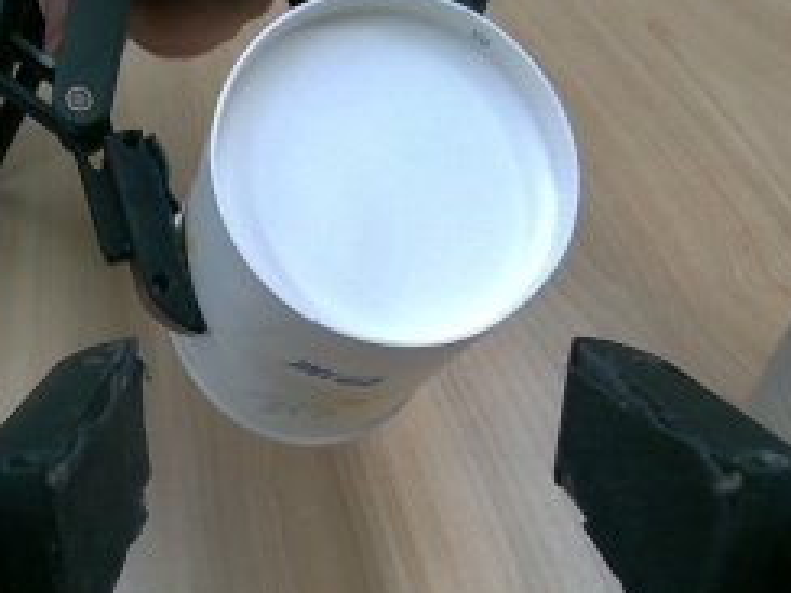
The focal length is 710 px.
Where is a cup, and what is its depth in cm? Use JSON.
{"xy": [387, 196], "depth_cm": 11.8}
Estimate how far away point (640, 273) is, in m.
0.261
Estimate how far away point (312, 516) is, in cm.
23.1
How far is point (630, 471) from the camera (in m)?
0.080
